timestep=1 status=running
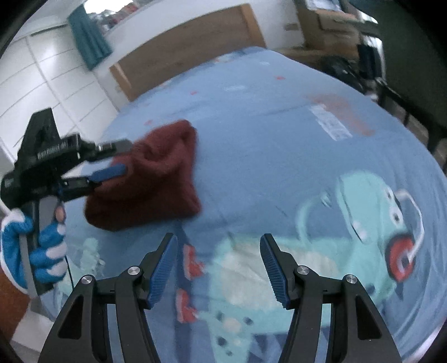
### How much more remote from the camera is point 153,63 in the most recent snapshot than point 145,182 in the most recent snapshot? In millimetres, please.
Approximately 1056 mm.

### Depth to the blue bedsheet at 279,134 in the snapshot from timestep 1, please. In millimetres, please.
Approximately 315 mm.

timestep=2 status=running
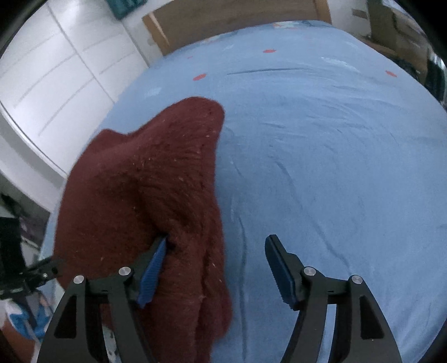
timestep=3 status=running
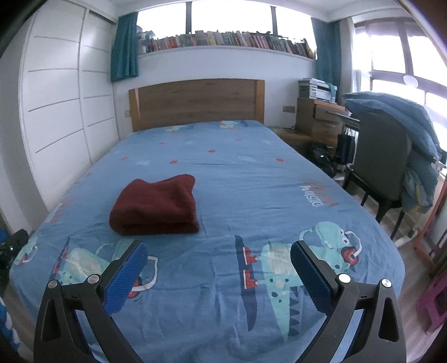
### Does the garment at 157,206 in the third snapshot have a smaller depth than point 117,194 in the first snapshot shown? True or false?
False.

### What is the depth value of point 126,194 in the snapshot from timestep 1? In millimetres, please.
Approximately 251 mm.

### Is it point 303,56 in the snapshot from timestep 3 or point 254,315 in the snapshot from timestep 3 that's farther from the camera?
Point 303,56 in the snapshot from timestep 3.

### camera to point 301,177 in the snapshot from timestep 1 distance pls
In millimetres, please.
Approximately 234 mm.

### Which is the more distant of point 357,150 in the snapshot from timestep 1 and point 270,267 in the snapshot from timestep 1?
Point 357,150 in the snapshot from timestep 1.

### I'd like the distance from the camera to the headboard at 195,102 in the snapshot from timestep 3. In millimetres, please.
Approximately 1732 mm.

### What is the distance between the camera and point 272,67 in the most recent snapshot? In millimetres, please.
Approximately 1602 mm.

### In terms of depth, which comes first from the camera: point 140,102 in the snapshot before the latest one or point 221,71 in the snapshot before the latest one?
Point 221,71 in the snapshot before the latest one.

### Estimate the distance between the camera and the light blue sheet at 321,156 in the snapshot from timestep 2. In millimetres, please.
Approximately 156 mm.

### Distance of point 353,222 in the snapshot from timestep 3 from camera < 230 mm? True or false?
False.

